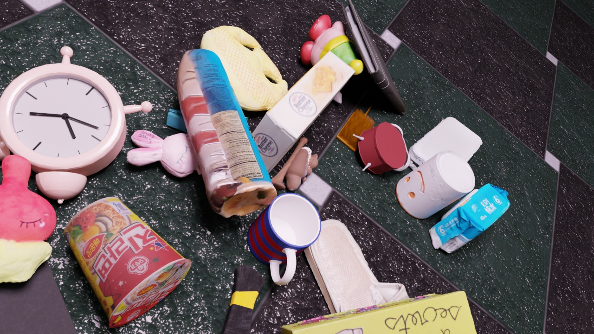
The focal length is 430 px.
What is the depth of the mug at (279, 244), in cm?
55.6
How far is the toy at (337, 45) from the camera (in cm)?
76.1
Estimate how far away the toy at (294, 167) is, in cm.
64.7
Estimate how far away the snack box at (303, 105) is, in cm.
67.1
